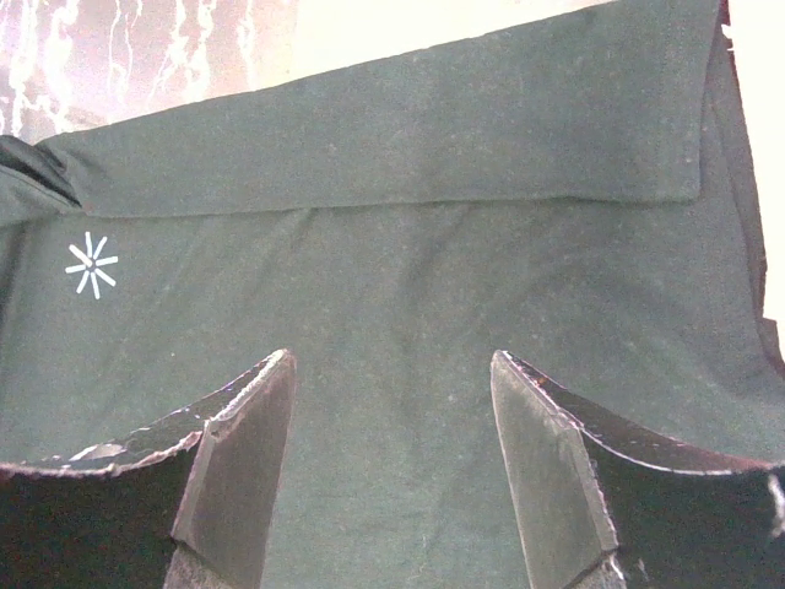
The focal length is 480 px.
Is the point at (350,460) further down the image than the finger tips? Yes
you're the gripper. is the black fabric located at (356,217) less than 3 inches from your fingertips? No
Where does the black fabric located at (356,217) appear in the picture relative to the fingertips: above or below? Above
